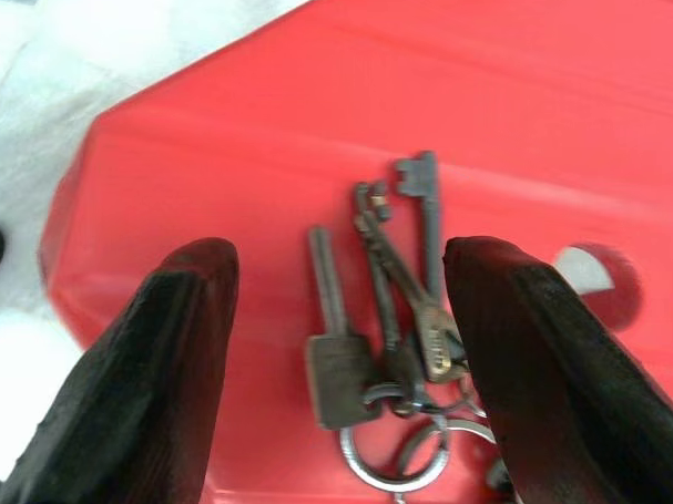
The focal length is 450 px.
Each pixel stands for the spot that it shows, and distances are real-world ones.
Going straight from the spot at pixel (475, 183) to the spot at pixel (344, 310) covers 6.0cm.
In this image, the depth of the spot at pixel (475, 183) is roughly 14.2cm.
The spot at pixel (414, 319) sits 12.1cm from the camera.
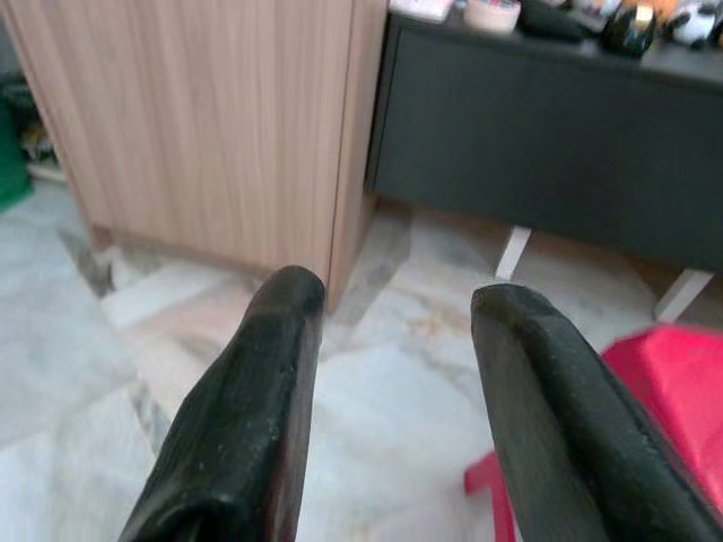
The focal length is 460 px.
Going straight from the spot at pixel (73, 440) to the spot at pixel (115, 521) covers 16.0cm.
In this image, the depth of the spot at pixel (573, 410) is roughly 6.1cm.
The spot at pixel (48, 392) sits 79.3cm from the camera.
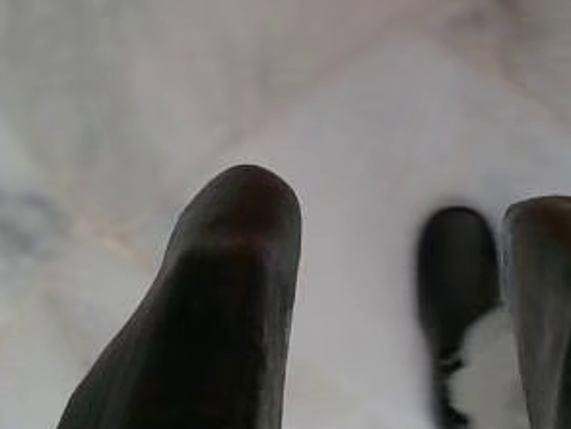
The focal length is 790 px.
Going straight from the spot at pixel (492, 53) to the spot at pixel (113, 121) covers 32.1cm.
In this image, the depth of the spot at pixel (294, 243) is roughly 9.4cm.
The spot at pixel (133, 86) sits 66.6cm from the camera.
